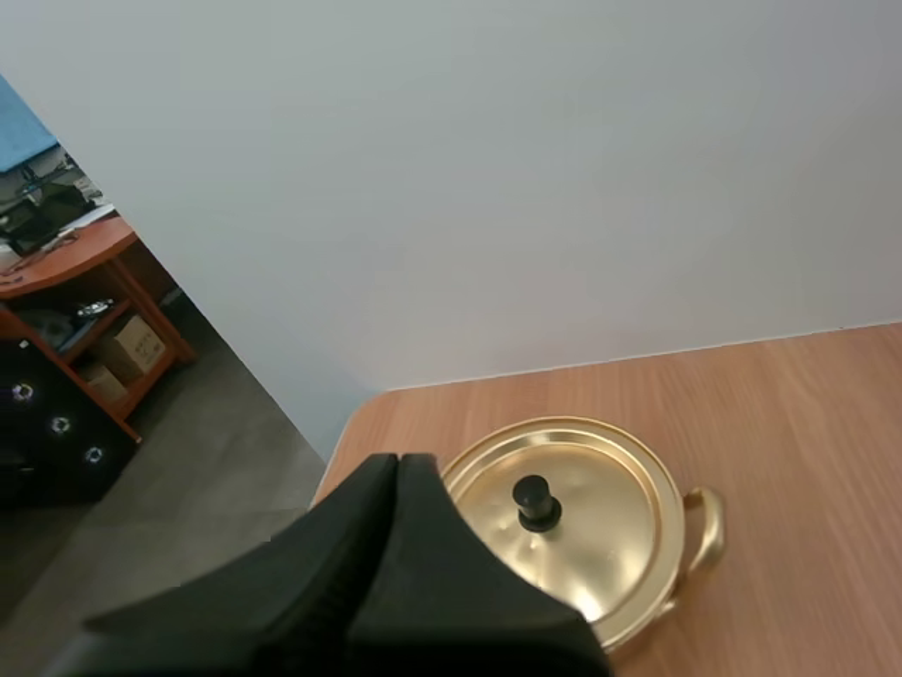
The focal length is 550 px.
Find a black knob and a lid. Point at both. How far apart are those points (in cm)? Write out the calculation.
Black knob: pixel (540, 508), depth ≈ 32.4 cm
Lid: pixel (565, 497), depth ≈ 34.5 cm
Gap in the image plane ≈ 1.9 cm
Depth gap = 34.5 − 32.4 = 2.1 cm
Total distance = √(gap in the image plane² + depth gap²) = √(1.9² + 2.1²) = 2.8 cm
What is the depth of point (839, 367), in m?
0.440
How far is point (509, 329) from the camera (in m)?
0.533
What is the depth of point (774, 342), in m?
0.484
